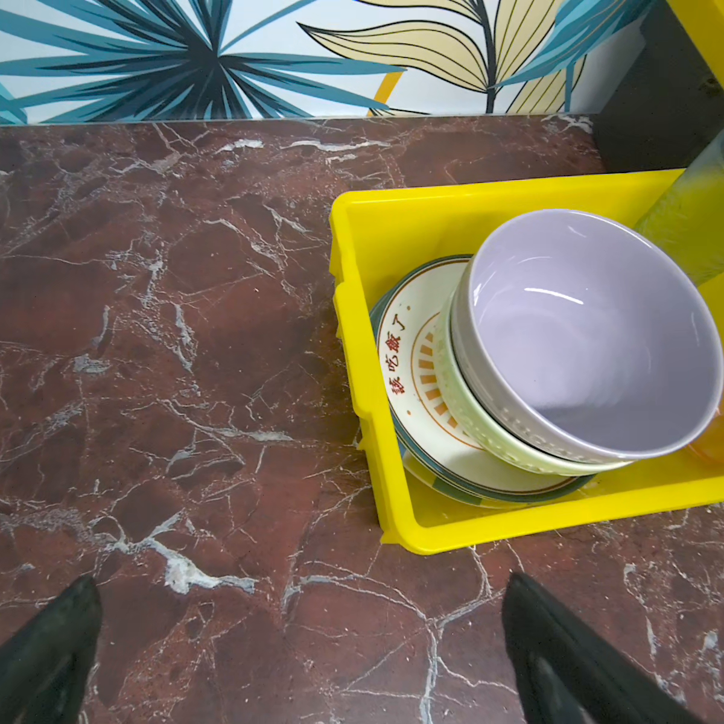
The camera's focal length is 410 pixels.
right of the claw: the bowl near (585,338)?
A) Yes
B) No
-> A
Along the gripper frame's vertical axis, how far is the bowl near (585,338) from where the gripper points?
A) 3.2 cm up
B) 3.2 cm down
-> B
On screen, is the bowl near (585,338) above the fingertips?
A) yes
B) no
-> A
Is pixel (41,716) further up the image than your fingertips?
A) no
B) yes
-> A
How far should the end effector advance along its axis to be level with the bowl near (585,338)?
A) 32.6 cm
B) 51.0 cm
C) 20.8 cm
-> C
